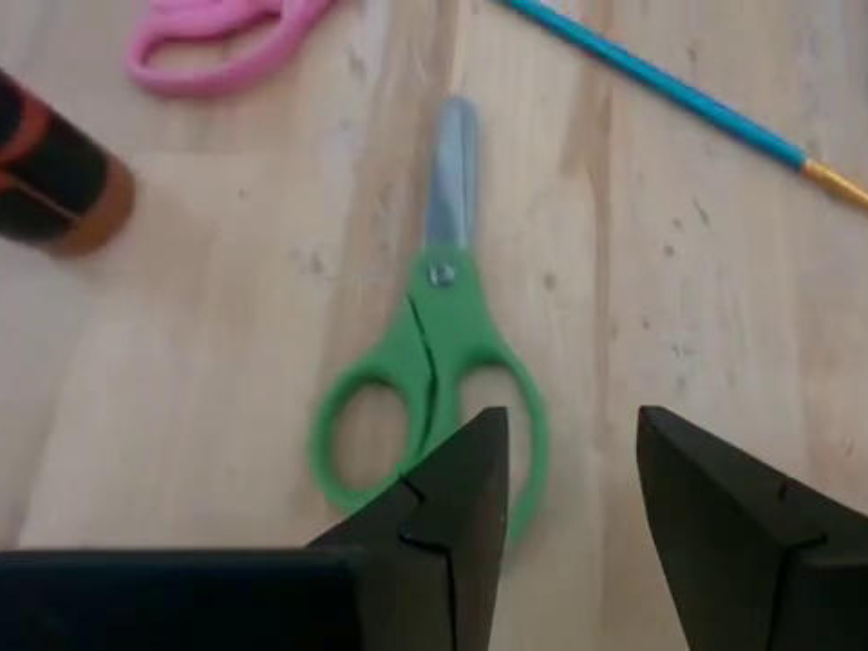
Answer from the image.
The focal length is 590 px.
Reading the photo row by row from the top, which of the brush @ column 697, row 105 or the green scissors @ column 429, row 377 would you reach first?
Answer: The brush.
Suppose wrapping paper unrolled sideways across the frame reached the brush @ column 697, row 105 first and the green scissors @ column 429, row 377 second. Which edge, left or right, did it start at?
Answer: Right.
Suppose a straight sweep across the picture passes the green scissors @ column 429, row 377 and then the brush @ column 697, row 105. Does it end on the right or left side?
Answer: Right.
